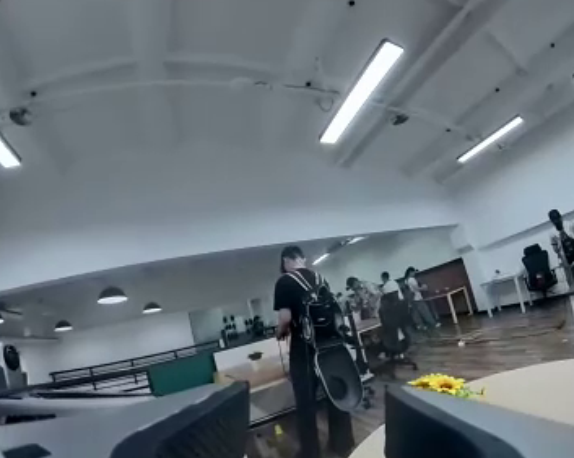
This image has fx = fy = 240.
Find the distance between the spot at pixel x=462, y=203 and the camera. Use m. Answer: 4.30 m
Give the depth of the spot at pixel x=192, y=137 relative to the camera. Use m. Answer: 3.10 m
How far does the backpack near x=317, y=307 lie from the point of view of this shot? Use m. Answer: 1.55 m
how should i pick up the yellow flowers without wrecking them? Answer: grip them gently from low down and avoid squeezing the petals.
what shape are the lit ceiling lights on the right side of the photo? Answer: long, thin rectangles
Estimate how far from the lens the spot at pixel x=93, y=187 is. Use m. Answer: 2.69 m
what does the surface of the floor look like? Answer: dark wood-look planks
